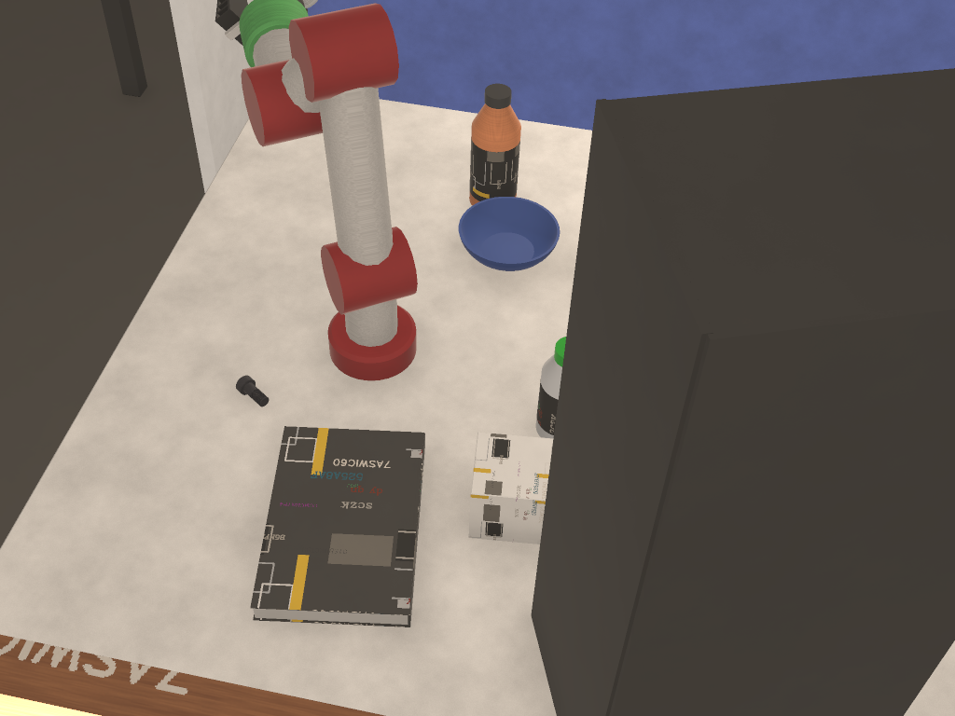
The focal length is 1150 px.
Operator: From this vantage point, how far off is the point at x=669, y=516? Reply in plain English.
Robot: The depth at the point at x=669, y=516 is 23.4 inches.
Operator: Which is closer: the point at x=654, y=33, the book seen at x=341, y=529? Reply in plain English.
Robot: Of the two, the point at x=654, y=33 and the book seen at x=341, y=529, the one nearest the camera is the book seen at x=341, y=529.
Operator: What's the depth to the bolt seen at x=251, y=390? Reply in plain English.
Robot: Measured from the camera, the bolt seen at x=251, y=390 is 45.5 inches away.
